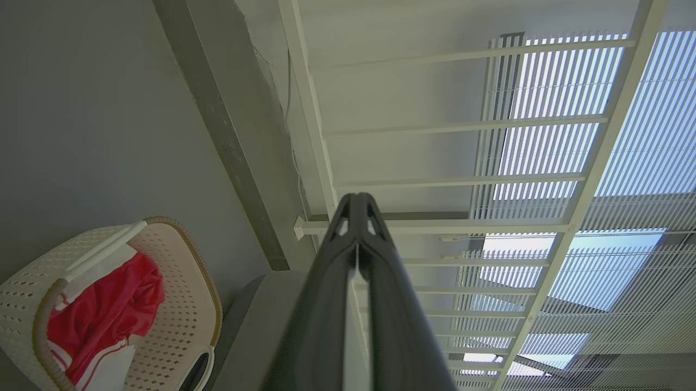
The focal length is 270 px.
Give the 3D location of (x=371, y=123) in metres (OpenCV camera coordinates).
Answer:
(0.096, -0.253, 1.047)

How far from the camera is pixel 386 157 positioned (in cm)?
112.8

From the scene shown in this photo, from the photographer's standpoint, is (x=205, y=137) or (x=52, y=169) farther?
(x=205, y=137)

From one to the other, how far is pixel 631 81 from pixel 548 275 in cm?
72.7

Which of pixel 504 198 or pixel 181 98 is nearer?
pixel 181 98

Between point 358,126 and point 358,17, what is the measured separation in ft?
1.27

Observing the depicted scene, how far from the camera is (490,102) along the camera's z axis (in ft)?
2.72

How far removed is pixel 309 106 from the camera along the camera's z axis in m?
0.77

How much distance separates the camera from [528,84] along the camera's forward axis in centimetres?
78.5

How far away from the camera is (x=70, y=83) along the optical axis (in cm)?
38.8

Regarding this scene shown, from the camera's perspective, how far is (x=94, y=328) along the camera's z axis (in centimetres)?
33.7

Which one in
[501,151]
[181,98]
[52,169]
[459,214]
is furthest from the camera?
[459,214]

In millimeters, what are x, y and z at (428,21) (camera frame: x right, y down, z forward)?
(241, -490, 770)

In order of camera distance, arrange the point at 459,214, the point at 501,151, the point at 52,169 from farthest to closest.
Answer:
the point at 459,214, the point at 501,151, the point at 52,169

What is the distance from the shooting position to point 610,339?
4.598 ft

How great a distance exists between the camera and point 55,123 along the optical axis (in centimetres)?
36.7

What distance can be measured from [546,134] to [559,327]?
1.23 meters

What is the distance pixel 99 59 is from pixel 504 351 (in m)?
1.88

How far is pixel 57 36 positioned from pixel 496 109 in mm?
1024

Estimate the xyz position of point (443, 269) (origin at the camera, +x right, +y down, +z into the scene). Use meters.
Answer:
(0.450, 0.381, 1.227)

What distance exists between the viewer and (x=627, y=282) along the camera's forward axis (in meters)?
1.19

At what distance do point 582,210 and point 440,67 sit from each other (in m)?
0.67

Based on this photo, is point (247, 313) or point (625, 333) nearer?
point (247, 313)
